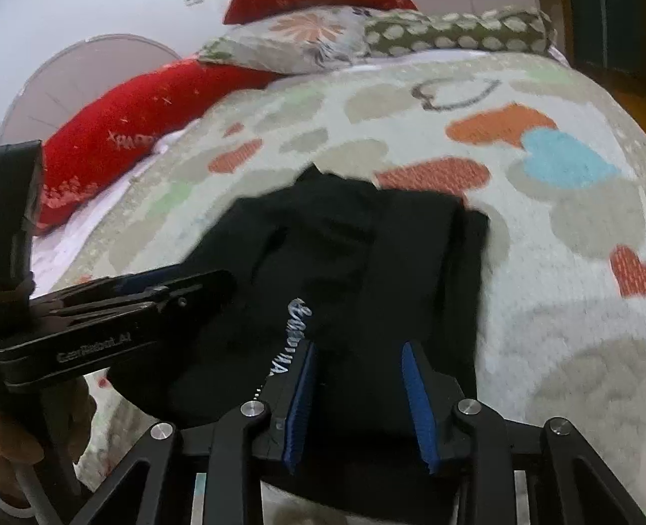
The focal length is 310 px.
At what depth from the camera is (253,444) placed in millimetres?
67

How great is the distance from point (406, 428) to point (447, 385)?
0.031 metres

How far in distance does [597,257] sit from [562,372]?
8.5 centimetres

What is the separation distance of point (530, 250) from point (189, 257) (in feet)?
0.748

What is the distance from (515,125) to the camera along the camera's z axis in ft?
0.797

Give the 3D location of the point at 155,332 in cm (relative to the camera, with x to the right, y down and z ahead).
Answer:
(-7.1, 2.8, 11.4)

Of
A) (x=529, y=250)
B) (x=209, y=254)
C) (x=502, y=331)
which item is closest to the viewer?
(x=502, y=331)

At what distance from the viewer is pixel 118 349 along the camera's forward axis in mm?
102

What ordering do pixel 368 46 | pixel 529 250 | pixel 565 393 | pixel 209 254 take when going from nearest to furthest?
pixel 565 393 < pixel 529 250 < pixel 209 254 < pixel 368 46

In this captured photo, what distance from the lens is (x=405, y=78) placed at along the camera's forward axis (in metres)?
0.419

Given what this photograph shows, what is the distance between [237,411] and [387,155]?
0.874ft

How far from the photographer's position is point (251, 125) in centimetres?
49.4

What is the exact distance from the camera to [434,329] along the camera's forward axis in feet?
0.404

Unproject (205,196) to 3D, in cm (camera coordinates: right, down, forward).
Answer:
(-15.1, -8.4, 36.8)

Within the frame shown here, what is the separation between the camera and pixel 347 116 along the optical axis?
38.1 cm

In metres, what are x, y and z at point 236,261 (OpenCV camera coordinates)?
(-0.053, -0.001, 0.182)

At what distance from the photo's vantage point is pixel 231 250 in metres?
0.190

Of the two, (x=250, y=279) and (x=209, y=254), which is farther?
(x=209, y=254)

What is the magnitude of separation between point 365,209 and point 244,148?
0.330 metres

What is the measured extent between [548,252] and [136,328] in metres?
0.222

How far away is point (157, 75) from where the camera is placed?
2.145 feet

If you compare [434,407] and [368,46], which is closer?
[434,407]

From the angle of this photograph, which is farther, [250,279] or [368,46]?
[368,46]
